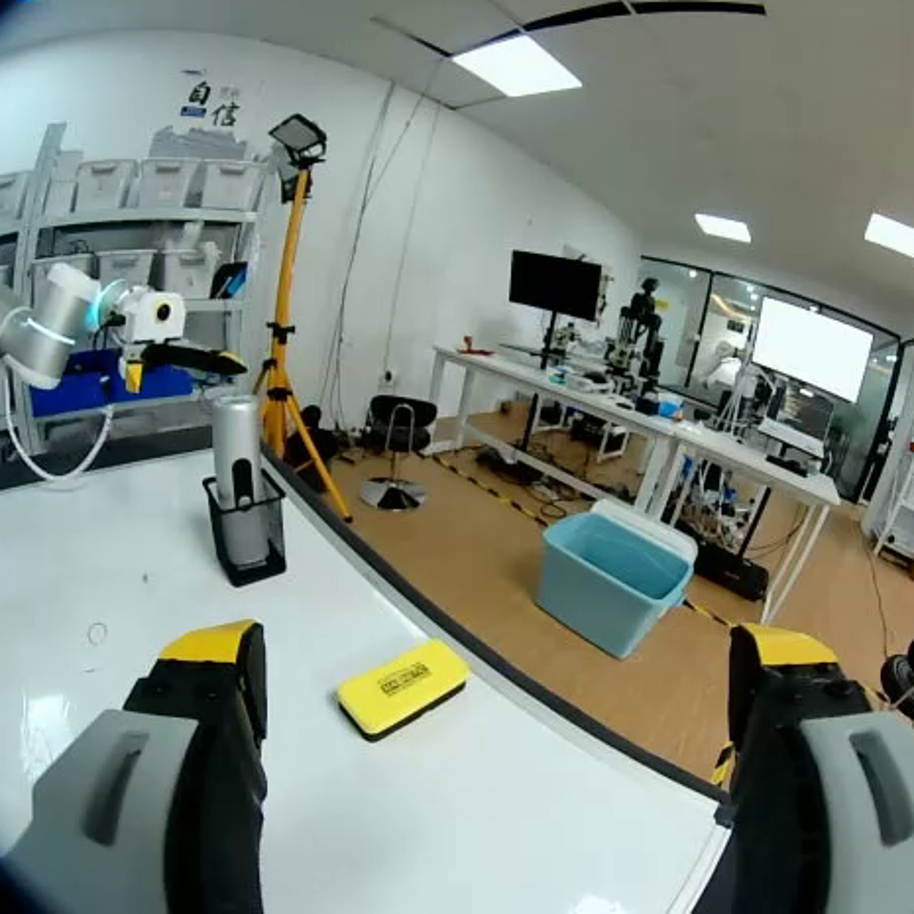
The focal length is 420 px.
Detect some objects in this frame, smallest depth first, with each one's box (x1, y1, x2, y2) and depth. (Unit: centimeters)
- yellow whiteboard eraser: [338, 639, 470, 741]; 26.6 cm
- black mesh pen holder: [202, 470, 287, 588]; 35.8 cm
- white storage bin: [202, 161, 261, 210]; 125.0 cm
- white table: [649, 423, 839, 623]; 127.4 cm
- white storage bin: [161, 250, 220, 299]; 128.1 cm
- light blue plastic bin: [537, 513, 692, 658]; 131.7 cm
- white display screen: [753, 297, 873, 401]; 146.6 cm
- yellow tripod: [254, 167, 352, 521]; 180.2 cm
- black monitor: [509, 250, 601, 320]; 231.4 cm

